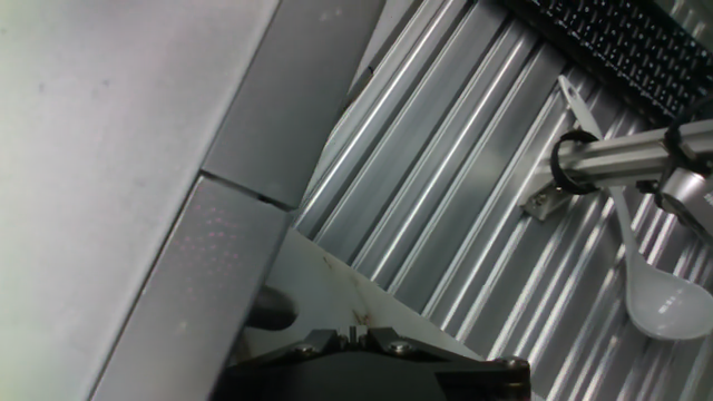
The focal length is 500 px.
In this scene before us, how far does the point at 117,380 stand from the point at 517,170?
43.1 cm

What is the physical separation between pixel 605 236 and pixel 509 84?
185 mm

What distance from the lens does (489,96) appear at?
0.48m

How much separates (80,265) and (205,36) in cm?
5.7

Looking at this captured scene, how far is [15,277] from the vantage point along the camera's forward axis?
10.0 cm

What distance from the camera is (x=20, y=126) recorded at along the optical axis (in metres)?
0.10

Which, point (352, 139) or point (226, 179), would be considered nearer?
point (226, 179)

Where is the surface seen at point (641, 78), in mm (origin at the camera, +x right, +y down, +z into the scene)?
(290, -121, 522)

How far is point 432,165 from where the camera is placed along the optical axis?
1.476ft

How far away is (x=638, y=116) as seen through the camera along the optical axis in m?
0.54

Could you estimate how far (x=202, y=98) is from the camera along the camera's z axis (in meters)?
0.12

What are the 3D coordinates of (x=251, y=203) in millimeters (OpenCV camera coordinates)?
(-26, 2, 119)

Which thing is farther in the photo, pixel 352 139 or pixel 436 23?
pixel 436 23

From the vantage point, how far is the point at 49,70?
10.4 cm

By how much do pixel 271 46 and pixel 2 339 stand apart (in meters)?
0.08

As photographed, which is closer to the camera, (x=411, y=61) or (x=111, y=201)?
(x=111, y=201)

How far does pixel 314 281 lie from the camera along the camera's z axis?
397 mm

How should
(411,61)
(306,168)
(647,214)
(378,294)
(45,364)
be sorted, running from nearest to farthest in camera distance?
(45,364) → (306,168) → (378,294) → (411,61) → (647,214)

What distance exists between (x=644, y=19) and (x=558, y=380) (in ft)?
1.25

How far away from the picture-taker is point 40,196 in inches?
4.04

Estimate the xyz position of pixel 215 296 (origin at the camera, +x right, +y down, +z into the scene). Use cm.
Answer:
(-3.3, 2.3, 11.5)

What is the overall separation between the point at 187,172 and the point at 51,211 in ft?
0.09

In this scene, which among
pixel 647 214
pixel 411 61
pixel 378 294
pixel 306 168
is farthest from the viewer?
pixel 647 214
